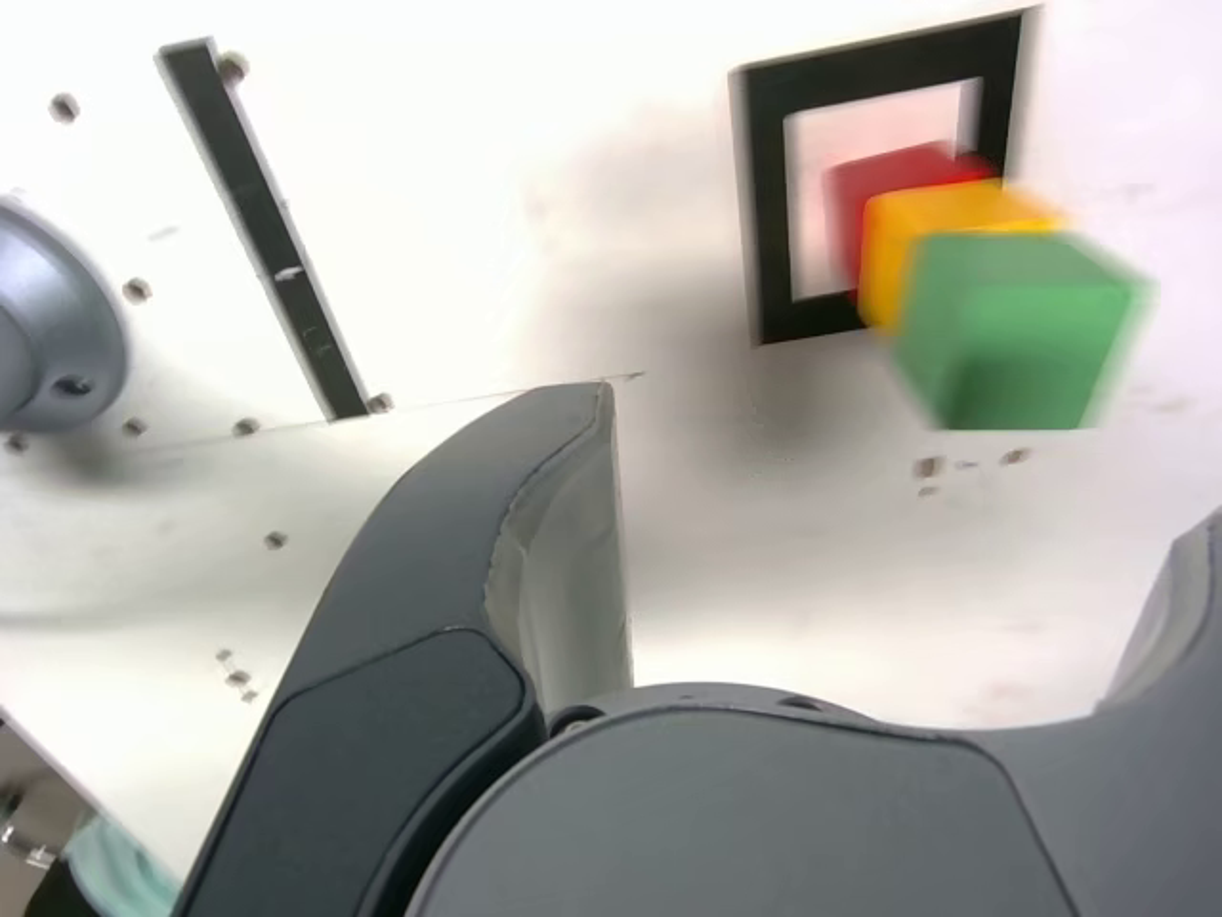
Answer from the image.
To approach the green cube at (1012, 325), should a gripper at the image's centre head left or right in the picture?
right

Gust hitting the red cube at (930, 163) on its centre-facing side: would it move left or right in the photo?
right

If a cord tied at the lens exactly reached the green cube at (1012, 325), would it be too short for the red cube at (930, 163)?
yes

